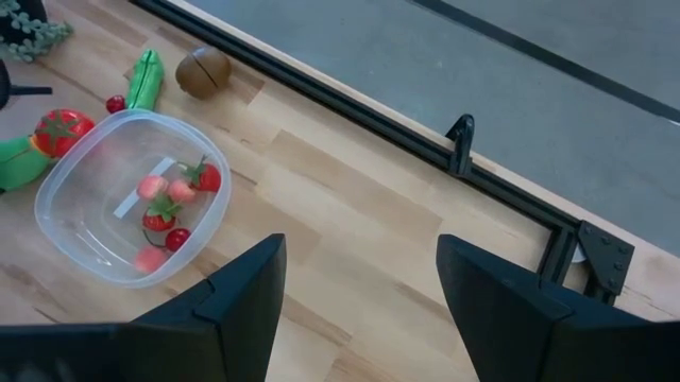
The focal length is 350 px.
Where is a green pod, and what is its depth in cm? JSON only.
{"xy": [147, 77], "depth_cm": 41.1}
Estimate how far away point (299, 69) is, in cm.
44.3
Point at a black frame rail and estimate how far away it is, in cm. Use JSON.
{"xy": [608, 250], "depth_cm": 36.7}
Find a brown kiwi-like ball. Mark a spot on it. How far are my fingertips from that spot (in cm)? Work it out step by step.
Where the fingertips would meet: pixel (372, 250), depth ~ 10.9 cm
Brown kiwi-like ball: pixel (204, 68), depth ~ 39.8 cm
Ahead = object depth - fingertip depth = 39.8 - 10.9 = 28.9 cm
Right of the fingertips ~ -16.6 cm
Down from the fingertips ~ -16.1 cm
Distance = sqrt(ahead**2 + right**2 + down**2) = sqrt(28.9**2 + (-16.6)**2 + (-16.1)**2) = 37.0 cm
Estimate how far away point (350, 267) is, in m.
0.378
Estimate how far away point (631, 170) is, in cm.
131.4
